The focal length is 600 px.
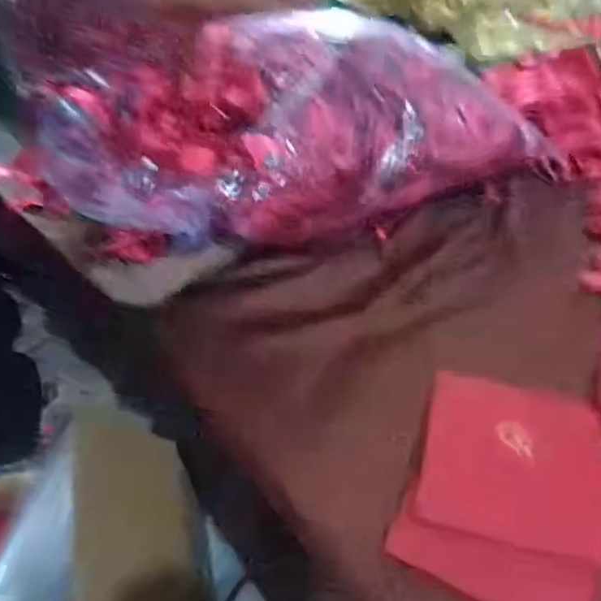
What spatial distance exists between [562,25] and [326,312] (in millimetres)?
721

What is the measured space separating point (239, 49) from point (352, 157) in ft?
0.53

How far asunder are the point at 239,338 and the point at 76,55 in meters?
0.42

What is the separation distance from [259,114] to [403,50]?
17.5cm

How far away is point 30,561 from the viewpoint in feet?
1.80

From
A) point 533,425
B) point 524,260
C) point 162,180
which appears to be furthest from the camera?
point 524,260

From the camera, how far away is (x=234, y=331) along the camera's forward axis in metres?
0.60

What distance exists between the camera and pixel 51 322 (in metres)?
1.15

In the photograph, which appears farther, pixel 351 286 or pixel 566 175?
pixel 566 175

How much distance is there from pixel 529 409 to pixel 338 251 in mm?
254

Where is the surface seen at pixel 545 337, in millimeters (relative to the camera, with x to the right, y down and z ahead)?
(238, 36, 573)

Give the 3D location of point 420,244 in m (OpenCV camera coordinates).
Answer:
(0.127, -0.060, 0.635)

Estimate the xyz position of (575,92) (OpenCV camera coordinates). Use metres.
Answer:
(0.350, -0.264, 0.760)

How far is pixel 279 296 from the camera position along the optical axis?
0.62 meters

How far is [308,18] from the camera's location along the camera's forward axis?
0.65 metres

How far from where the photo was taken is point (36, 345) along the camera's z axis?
1.13m

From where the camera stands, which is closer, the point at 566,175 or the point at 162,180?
the point at 162,180

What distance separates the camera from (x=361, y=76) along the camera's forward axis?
63.0 centimetres

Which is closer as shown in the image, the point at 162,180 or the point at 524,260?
the point at 162,180

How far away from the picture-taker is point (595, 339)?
55.0cm

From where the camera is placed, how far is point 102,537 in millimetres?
691

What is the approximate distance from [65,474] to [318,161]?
1.320 ft

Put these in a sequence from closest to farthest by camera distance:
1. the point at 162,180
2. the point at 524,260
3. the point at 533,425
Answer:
the point at 533,425
the point at 162,180
the point at 524,260
